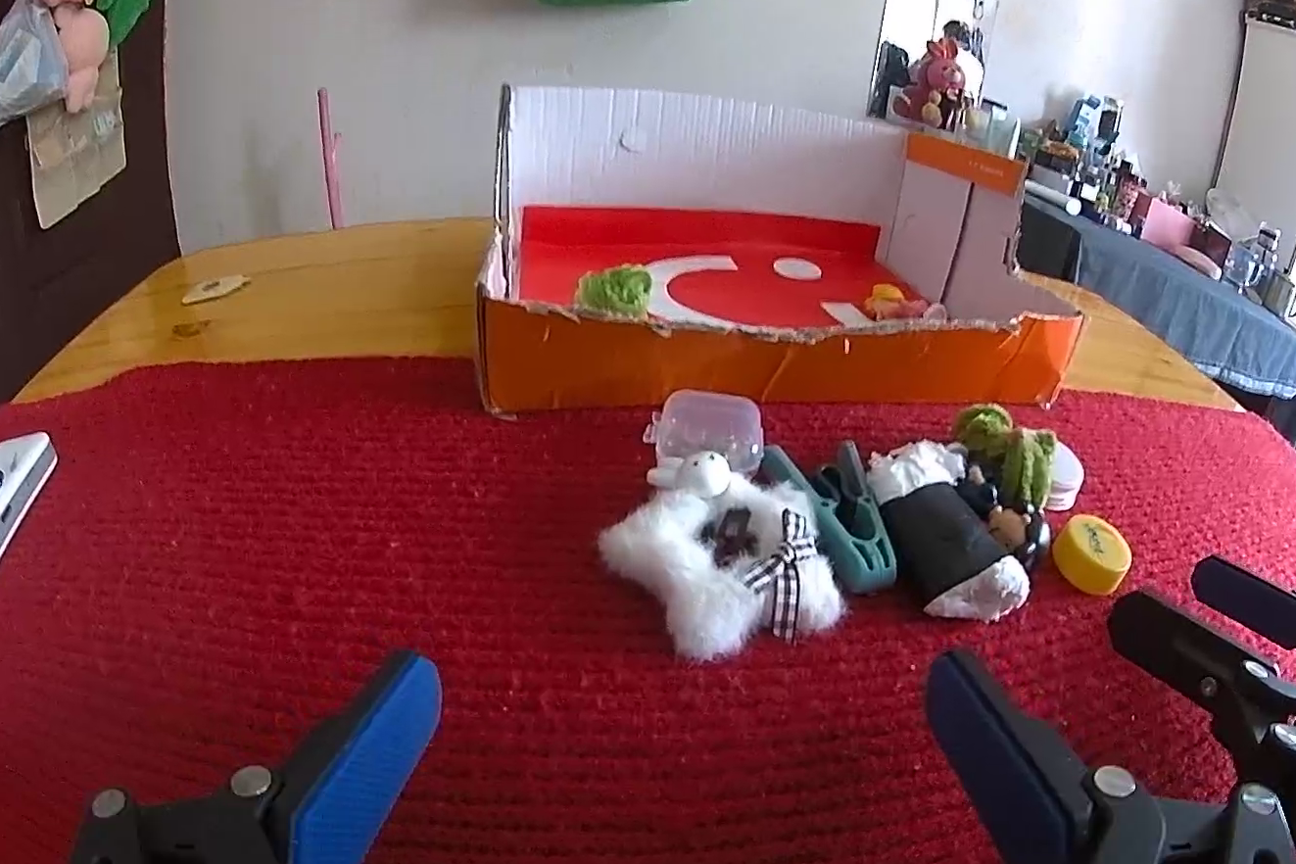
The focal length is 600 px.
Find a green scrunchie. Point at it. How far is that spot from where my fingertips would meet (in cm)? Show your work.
Where the fingertips would meet: at (679, 640), depth: about 13.1 cm
Green scrunchie: at (616, 288), depth: about 25.2 cm
Ahead = object depth - fingertip depth = 25.2 - 13.1 = 12.1 cm
Right of the fingertips: about -2.8 cm
Down from the fingertips: about -12.0 cm
Distance = sqrt(ahead^2 + right^2 + down^2) = sqrt(12.1^2 + (-2.8)^2 + (-12.0)^2) = 17.3 cm
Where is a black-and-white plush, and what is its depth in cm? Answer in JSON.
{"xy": [949, 538], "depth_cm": 15.9}
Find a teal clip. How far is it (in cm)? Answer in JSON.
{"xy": [851, 524], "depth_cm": 17.6}
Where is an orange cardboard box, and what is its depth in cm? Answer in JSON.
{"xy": [779, 367], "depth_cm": 21.3}
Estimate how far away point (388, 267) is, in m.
0.345
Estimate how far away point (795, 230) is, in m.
0.395
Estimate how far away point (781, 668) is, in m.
0.141
